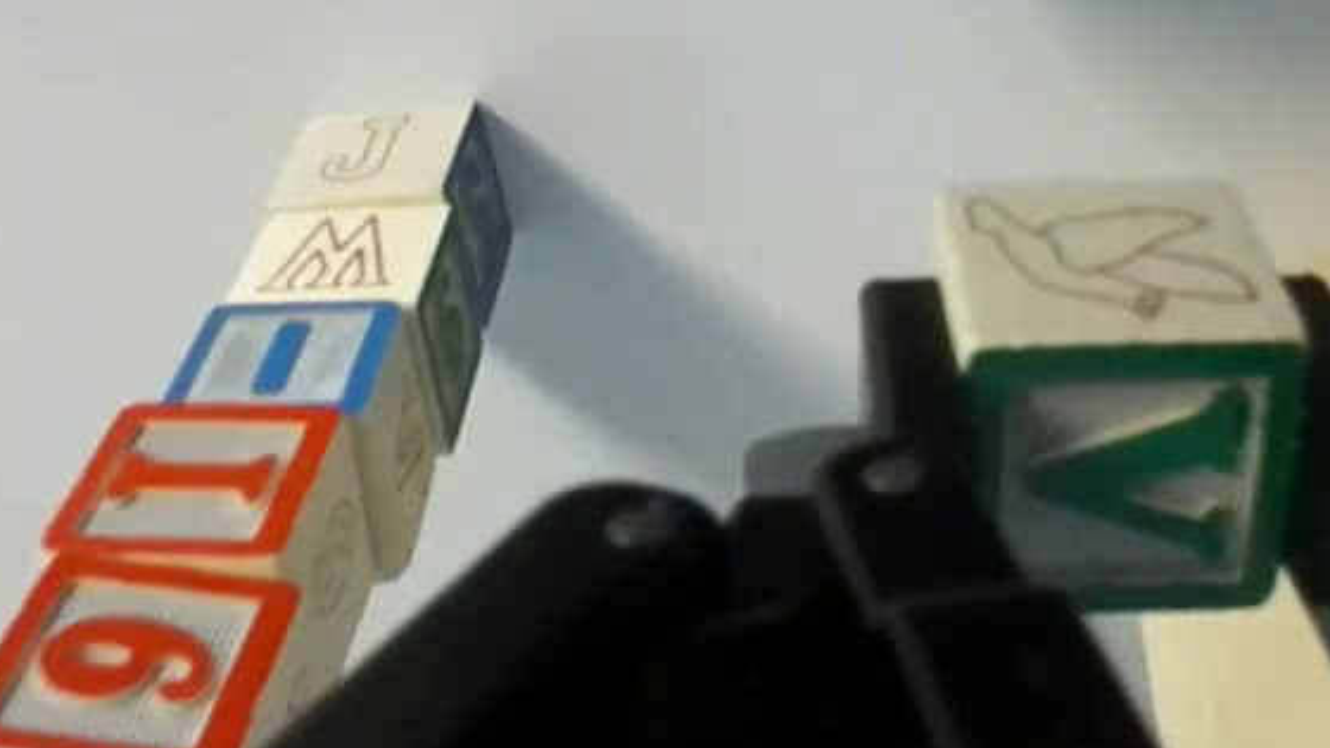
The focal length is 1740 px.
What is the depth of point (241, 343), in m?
0.25
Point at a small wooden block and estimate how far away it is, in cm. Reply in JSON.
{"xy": [321, 355], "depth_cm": 24.7}
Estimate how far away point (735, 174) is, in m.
0.32
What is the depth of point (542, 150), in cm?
31.4
